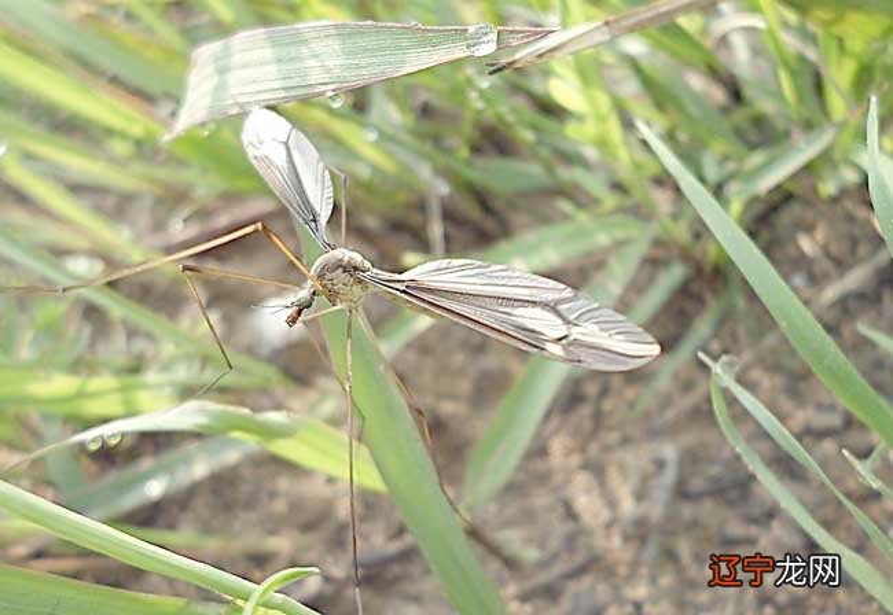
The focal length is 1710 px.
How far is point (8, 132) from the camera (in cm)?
17.8
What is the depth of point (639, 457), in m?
0.167
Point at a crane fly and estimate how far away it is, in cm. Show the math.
Pixel: (440, 282)
Endpoints: (242, 142), (634, 368)
Size in the image = √((634 − 242)² + (368 − 142)²) = 452 px
True size ≈ 3.4 cm
Depth = focal length × true size ÷ size in the image = 1710 × 3.4 ÷ 452 = 12.9 cm
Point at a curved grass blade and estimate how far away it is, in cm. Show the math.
Pixel: (320, 63)
Endpoints: (186, 88), (551, 30)
Size in the image = √((551 − 186)² + (88 − 30)²) = 370 px
True size ≈ 2.9 cm
Depth = focal length × true size ÷ size in the image = 1710 × 2.9 ÷ 370 = 13.4 cm
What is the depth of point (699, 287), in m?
0.175
